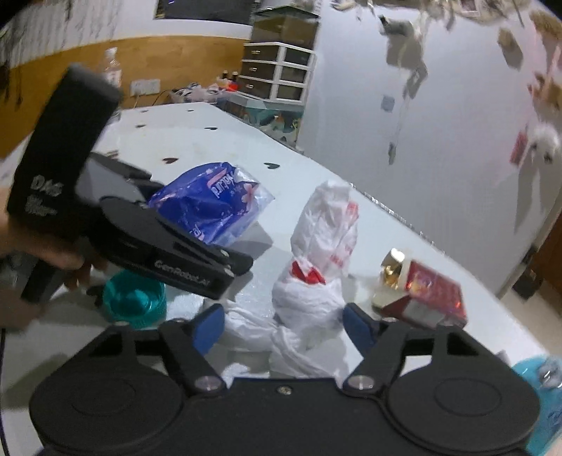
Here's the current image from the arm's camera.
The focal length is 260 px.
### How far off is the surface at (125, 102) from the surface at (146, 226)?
Roughly 58.4 inches in a straight line.

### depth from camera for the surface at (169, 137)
The depth is 19.4 inches.

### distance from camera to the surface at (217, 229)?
The depth is 8.9 inches.

